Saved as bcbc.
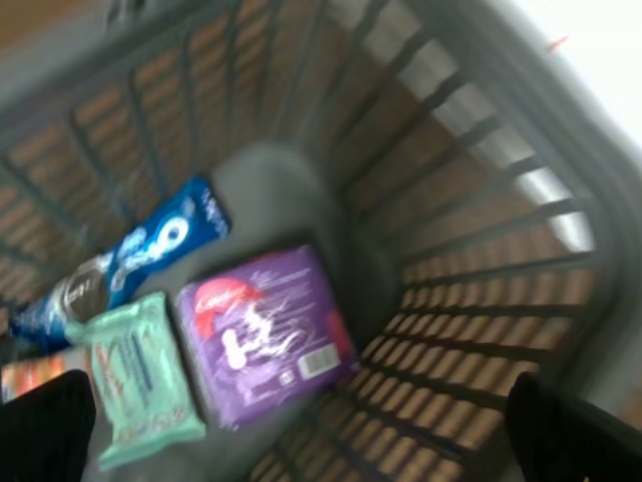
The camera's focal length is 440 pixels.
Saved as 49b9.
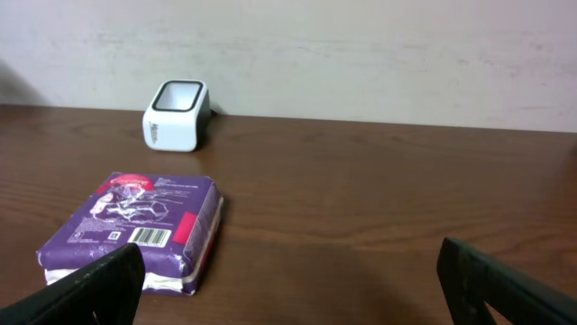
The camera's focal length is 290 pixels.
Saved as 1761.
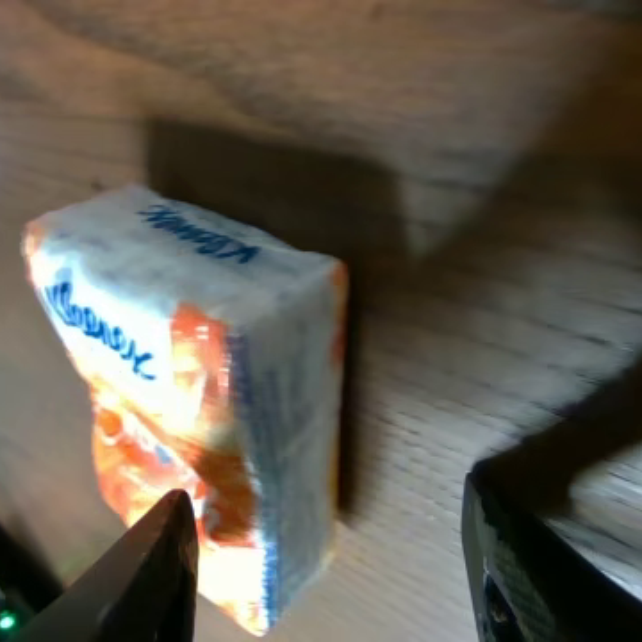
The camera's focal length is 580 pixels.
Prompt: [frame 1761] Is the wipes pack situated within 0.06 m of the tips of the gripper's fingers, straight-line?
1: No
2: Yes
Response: 2

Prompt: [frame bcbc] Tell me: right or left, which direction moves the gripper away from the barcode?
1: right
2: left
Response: 2

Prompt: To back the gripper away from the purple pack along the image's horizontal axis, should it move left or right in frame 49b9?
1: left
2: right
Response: 2

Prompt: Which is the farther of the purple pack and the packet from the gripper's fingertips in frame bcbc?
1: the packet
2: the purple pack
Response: 1

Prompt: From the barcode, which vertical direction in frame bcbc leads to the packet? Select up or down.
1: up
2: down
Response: 1

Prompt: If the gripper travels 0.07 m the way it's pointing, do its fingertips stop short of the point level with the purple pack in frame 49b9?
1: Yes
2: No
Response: 1

